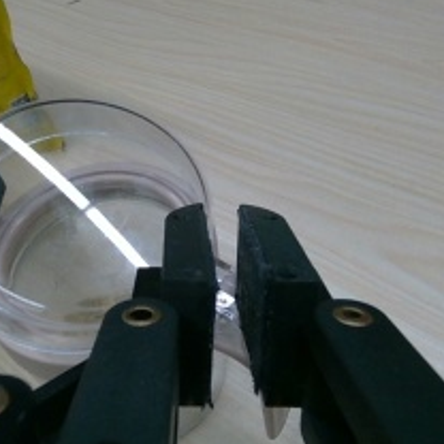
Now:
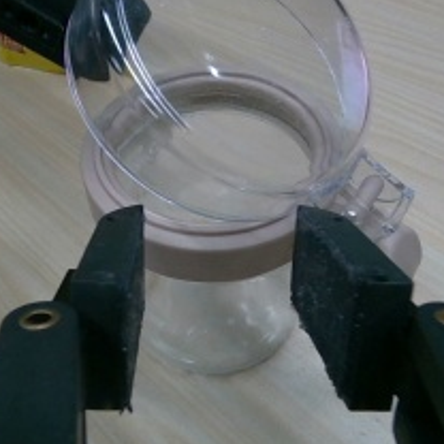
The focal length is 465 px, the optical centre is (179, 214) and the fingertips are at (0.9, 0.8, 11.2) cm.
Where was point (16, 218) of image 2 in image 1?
out of view
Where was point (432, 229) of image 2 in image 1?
[349, 273]
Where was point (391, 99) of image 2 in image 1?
[307, 143]
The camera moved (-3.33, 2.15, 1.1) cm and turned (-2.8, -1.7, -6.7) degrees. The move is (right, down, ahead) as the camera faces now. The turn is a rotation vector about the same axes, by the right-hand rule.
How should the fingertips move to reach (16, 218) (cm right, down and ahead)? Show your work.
Same point in image 1: out of view, so can't triangulate
Depth ≈ 24.6 cm
Right of the camera = (x - centre x) × depth / focal length = (16 - 179) × 24.6 / 465 = -8.6 cm
Down from the camera = (y - centre y) × depth / focal length = (218 - 214) × 24.6 / 465 = 0.2 cm
From the fingertips = (right, down, depth) - fingertips = (-8.6, 0.2, 24.6) - (0.9, 0.8, 11.2) = (-9.5, -0.6, 13.4) cm
Between the fingers? no
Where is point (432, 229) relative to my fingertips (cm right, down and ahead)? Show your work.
Same point in image 1: (349, 273)
Lens distortion: small
With the camera's turn undone = (349, 273) rotated by (2.8, 1.7, 6.7) degrees = (357, 271)
Shift in x = 357 - 432 = -75 px
Pixels from centre = 357 - 179 = 178 px
Depth = (focal length × move right - pixels from centre × move ahead) / shift = (465 × (-3.33) - 178 × 1.1) / (-75) = (-1548.45 - 195.8) / (-75) = -1744.25 / (-75) = 23.3 cm
Right of the camera = (x - centre x) × depth / focal length = (432 - 179) × 23.3 / 465 = 12.7 cm
Down from the camera = (y - centre y) × depth / focal length = (229 - 214) × 23.3 / 465 = 0.8 cm
From the fingertips = (right, down, depth) - fingertips = (12.7, 0.8, 23.3) - (0.9, 0.8, 11.2) = (11.8, 0.0, 12.1) cm
Between the fingers? no
